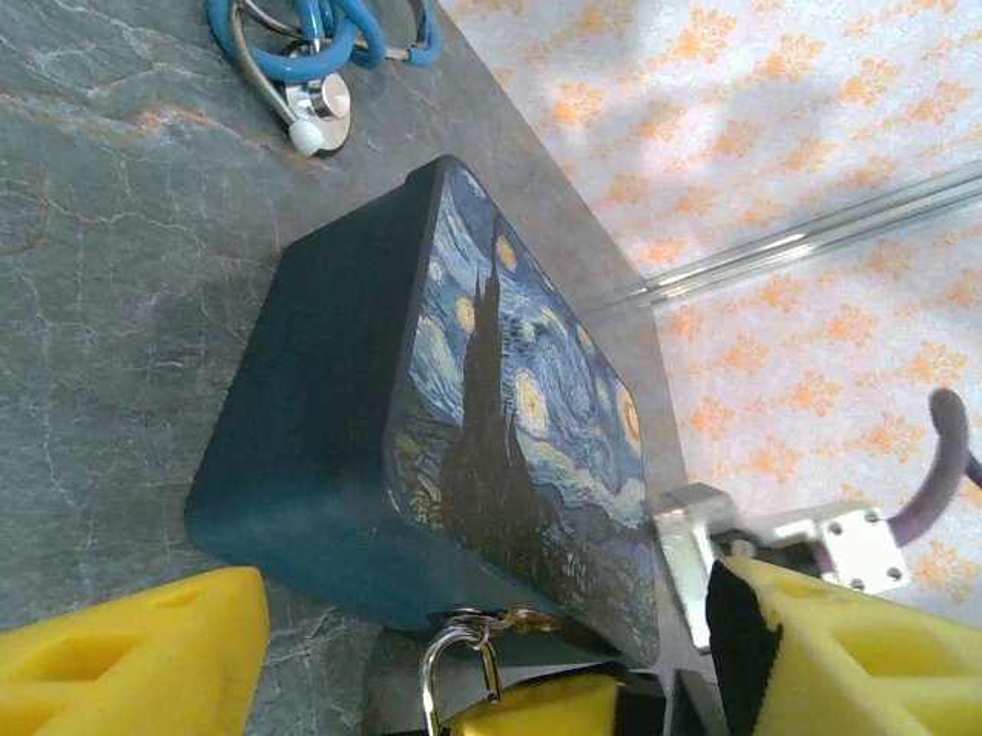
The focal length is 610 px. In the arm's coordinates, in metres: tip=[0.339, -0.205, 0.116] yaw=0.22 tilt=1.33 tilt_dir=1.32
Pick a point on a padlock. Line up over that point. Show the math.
Padlock: pixel (458, 663)
Spot straight below the gripper: (103, 649)
Error right in the image ≈ 0.144 m
Error up in the image ≈ 0.015 m (measured in the arm's xy plane; from this camera angle, the point appears below the landing spot)
Image right, in the arm's axes = (cos(yaw), sin(yaw)) = (cos(0.22), sin(0.22)) = (0.976, 0.218)
Image up, in the arm's axes = (-sin(yaw), cos(yaw)) = (-0.218, 0.976)
Move = error right * image right + error up * image up = 0.144 * (0.976, 0.218) + 0.015 * (-0.218, 0.976) = (0.137, 0.046) m
New position = tip + move = (0.339, -0.205) + (0.137, 0.046) = (0.476, -0.159) m
Length of the move = sqrt(0.137^2 + 0.046^2) = 0.145 m
Already lined up (within 0.02 m)? 0.145 >= 0.02, so no
